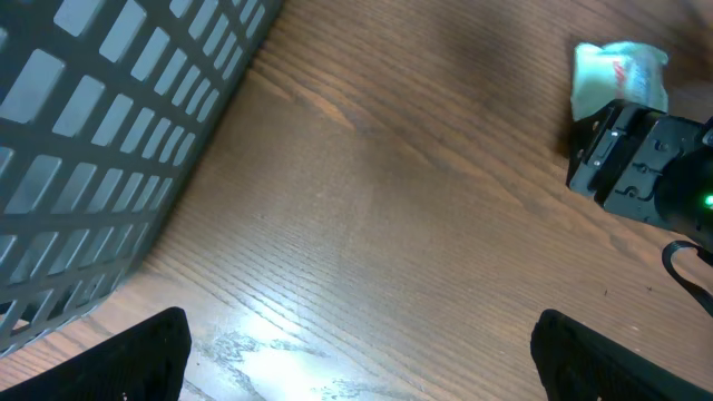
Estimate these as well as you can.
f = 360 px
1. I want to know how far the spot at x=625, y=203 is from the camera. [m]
0.231m
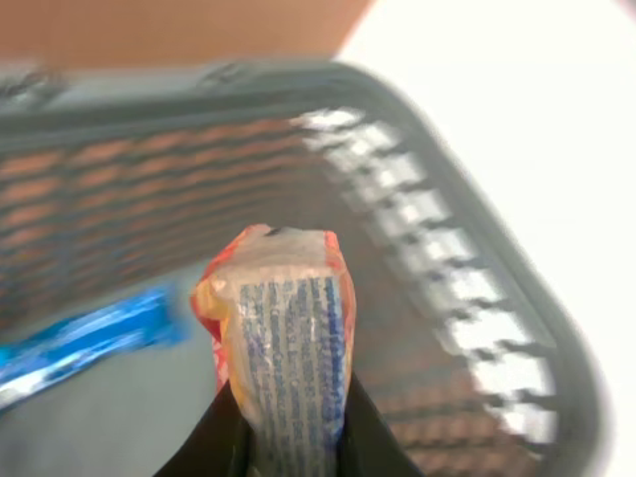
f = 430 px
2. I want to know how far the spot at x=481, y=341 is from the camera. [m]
0.352m
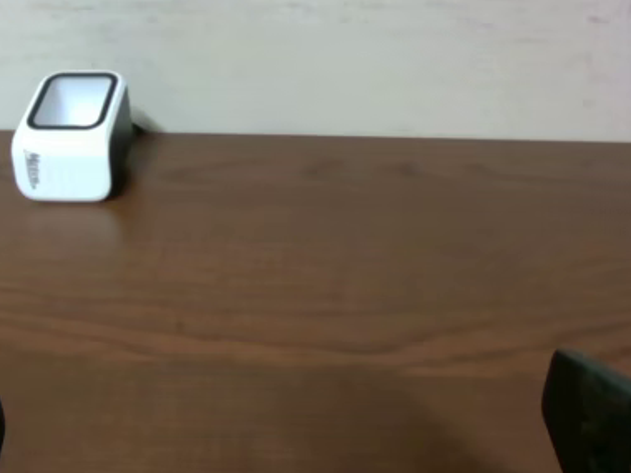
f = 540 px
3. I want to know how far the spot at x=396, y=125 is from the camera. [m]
0.603m
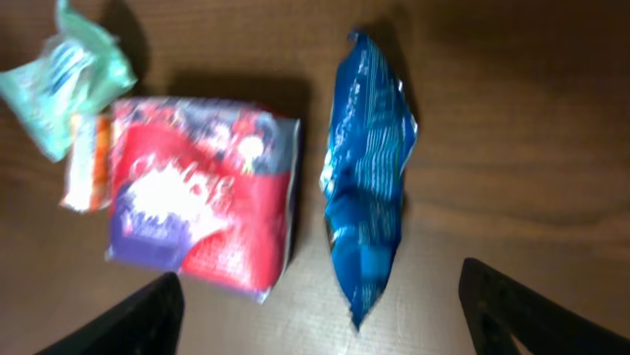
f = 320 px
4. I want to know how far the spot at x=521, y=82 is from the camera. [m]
0.199m
